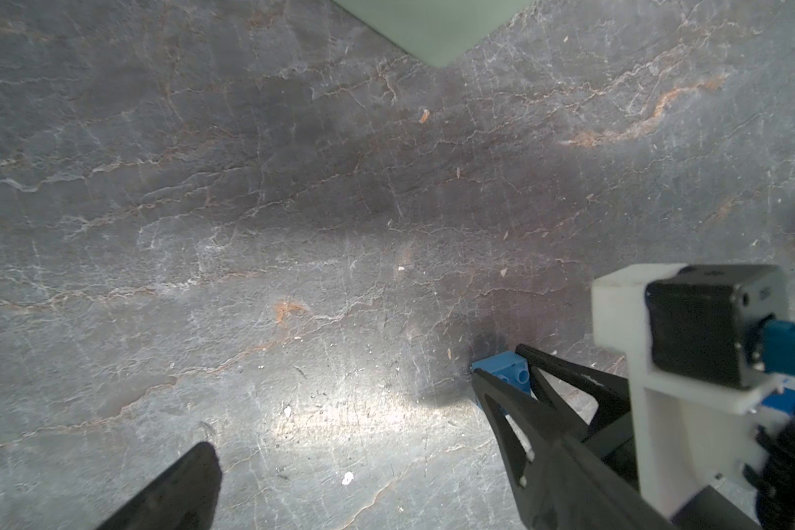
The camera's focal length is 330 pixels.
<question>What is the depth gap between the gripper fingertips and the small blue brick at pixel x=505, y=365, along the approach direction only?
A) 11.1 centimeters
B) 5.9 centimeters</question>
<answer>A) 11.1 centimeters</answer>
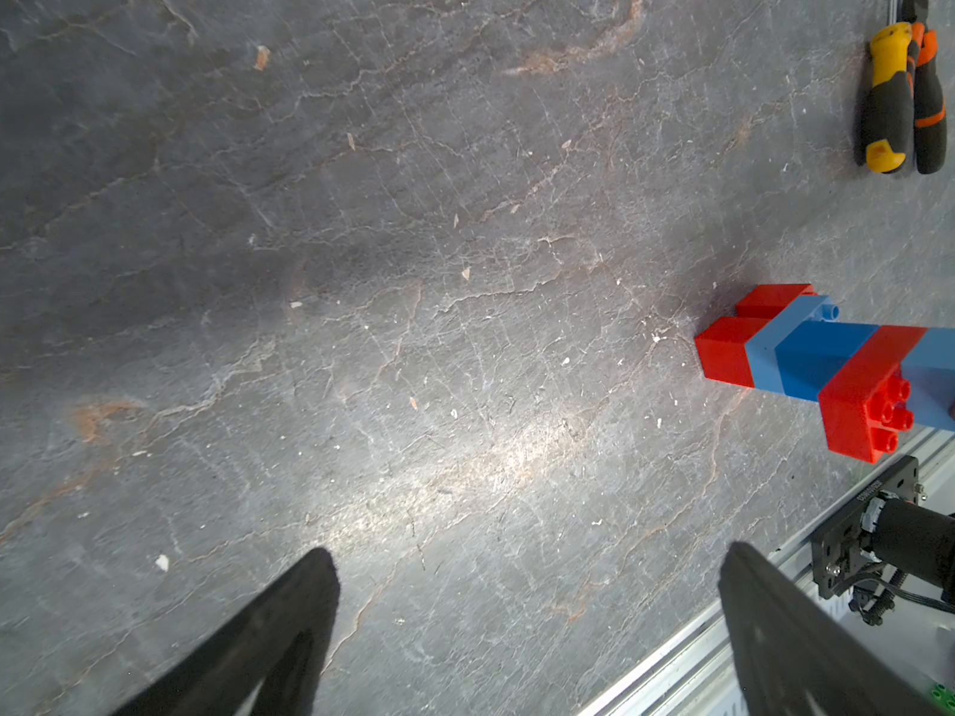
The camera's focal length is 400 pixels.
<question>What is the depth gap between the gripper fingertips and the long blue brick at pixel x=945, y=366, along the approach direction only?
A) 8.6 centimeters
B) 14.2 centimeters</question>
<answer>A) 8.6 centimeters</answer>
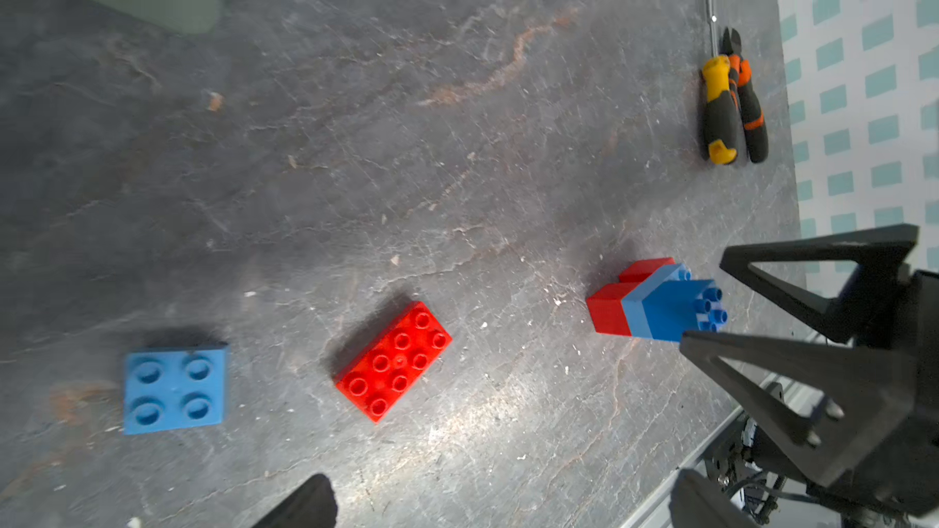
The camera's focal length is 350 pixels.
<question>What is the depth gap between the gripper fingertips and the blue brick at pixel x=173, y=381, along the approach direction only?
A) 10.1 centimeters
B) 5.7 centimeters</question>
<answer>B) 5.7 centimeters</answer>
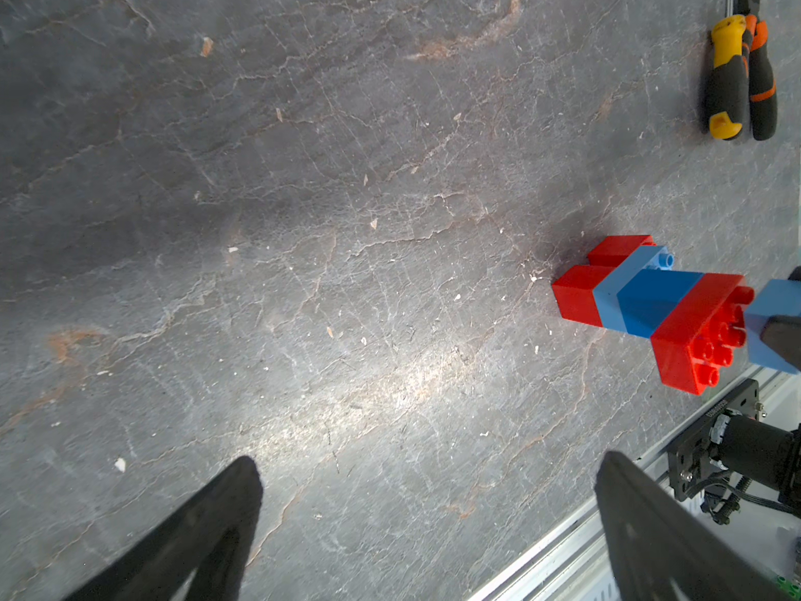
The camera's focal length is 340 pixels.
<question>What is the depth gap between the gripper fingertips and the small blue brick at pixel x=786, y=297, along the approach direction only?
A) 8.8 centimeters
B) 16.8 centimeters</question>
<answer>A) 8.8 centimeters</answer>
